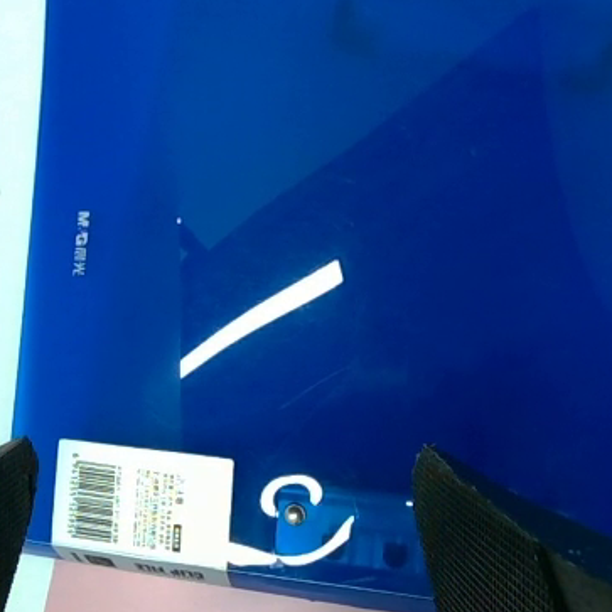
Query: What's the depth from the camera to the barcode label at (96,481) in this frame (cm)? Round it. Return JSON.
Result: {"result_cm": 25}
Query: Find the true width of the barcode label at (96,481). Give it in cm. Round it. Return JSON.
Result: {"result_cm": 2}
